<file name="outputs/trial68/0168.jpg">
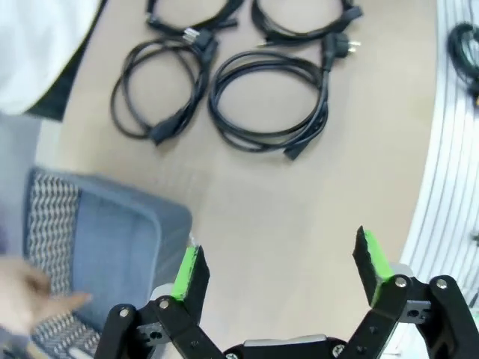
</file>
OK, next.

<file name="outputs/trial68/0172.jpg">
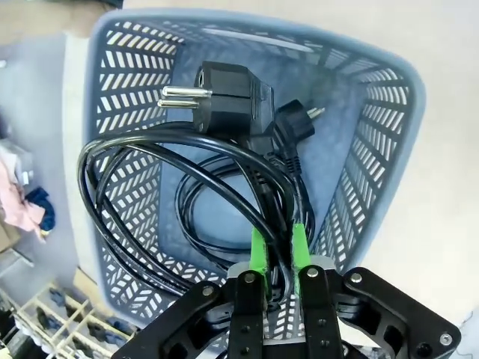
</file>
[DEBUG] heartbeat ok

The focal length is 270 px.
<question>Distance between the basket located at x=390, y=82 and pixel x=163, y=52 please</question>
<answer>207 millimeters.</answer>
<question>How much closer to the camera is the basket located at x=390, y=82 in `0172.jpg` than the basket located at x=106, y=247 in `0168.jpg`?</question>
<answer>244 millimeters.</answer>
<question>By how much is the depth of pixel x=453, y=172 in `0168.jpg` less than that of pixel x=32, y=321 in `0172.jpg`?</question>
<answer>1411 millimeters.</answer>
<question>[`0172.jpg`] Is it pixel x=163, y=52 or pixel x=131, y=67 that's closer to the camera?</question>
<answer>Pixel x=131, y=67.</answer>
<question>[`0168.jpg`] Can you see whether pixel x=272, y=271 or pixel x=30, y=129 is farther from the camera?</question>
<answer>Pixel x=30, y=129.</answer>
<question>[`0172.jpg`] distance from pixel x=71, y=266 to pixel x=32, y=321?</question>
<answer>826 millimeters.</answer>
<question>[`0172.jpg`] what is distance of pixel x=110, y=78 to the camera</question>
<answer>190 millimeters.</answer>
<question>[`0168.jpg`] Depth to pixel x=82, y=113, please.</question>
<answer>407 millimeters.</answer>
